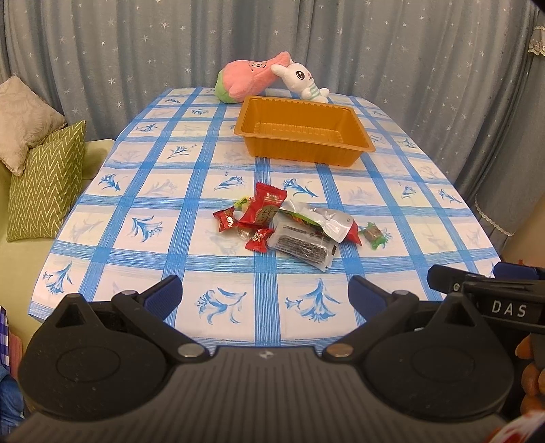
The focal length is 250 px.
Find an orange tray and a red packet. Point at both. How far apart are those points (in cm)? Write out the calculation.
Orange tray: at (277, 128), depth ≈ 59.4 cm
Red packet: at (265, 203), depth ≈ 31.9 cm
Gap in the image plane ≈ 19.9 cm
Depth gap = 59.4 − 31.9 = 27.5 cm
Distance = √(gap in the image plane² + depth gap²) = √(19.9² + 27.5²) = 33.9 cm
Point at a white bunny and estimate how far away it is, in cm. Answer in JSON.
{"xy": [296, 76], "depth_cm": 63.0}
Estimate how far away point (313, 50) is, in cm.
79.7
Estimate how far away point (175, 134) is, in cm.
55.3
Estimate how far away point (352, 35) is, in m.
0.764
